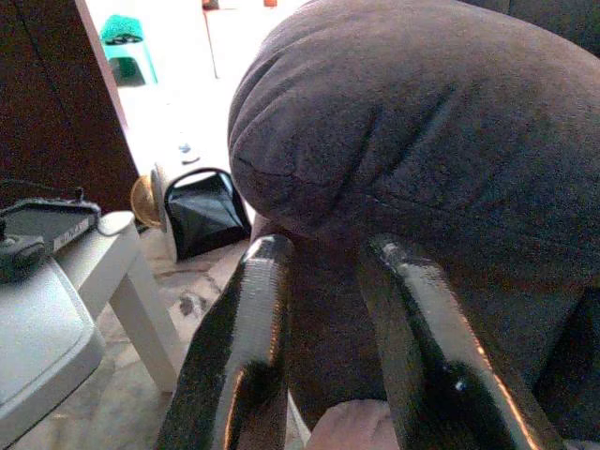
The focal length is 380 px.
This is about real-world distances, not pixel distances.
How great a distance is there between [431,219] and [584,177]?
0.213 feet

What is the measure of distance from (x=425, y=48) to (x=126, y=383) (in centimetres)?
75.6

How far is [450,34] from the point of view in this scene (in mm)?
172

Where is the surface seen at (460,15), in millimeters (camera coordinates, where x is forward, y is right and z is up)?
(194, 82, 106)

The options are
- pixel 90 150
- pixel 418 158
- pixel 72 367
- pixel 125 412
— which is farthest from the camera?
pixel 90 150

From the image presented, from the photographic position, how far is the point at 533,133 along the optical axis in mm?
154

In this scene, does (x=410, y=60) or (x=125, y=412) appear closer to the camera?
(x=410, y=60)

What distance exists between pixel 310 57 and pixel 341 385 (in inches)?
10.15

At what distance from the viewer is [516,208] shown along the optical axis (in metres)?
0.16

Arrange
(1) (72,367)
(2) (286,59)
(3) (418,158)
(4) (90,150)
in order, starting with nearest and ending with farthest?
(3) (418,158)
(2) (286,59)
(1) (72,367)
(4) (90,150)

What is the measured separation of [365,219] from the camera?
174mm

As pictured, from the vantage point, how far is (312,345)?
295mm

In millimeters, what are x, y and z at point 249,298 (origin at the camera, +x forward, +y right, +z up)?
(67, -9, -13)

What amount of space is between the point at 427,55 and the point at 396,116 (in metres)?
0.03

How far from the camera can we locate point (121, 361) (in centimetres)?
73.7

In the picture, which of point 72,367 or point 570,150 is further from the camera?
point 72,367

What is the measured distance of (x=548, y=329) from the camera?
0.26 metres

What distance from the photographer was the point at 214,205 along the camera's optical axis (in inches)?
37.94

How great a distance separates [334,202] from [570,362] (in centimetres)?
24.0

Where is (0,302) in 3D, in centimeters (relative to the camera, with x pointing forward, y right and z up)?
(32.0, -25.4, -6.8)

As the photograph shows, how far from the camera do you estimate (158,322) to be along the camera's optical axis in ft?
1.92

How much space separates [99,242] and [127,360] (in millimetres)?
380

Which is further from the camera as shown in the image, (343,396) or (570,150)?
(343,396)
